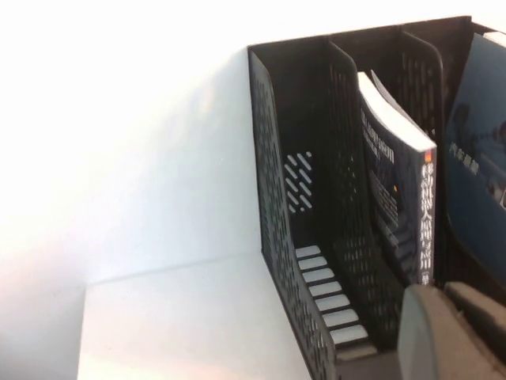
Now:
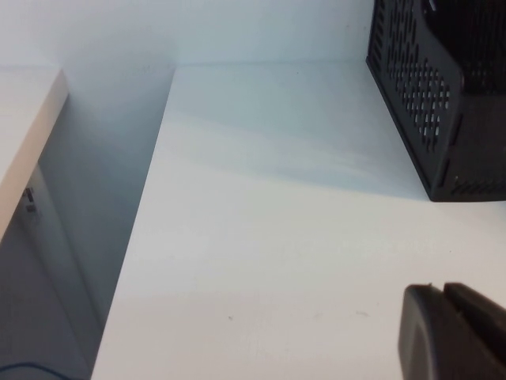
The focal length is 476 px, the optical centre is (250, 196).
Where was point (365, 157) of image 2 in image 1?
out of view
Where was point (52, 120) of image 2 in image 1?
out of view
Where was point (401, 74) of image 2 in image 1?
[290, 293]
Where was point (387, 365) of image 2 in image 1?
out of view
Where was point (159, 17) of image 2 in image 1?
[64, 252]
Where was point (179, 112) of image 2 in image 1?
[94, 350]
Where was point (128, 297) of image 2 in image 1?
out of view
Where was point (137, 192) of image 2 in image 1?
out of view
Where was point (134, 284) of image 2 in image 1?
out of view
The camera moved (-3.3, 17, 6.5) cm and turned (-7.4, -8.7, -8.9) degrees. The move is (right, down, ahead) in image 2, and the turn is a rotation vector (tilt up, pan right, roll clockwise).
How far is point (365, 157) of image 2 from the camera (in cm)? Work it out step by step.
Same point in image 1: out of view, so can't triangulate
Estimated depth ≈ 44.0 cm
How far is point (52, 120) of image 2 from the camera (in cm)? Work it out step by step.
Same point in image 1: out of view, so can't triangulate
Estimated depth ≈ 54.8 cm
